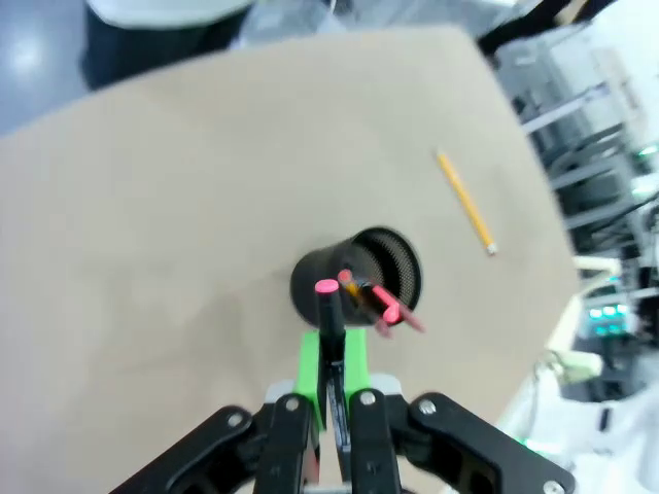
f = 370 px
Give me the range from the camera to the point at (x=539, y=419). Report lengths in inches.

26.8

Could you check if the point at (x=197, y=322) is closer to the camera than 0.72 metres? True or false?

True

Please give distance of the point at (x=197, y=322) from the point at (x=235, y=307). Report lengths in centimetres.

3.9

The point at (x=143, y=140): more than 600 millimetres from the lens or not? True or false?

False

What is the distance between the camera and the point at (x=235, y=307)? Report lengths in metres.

0.336

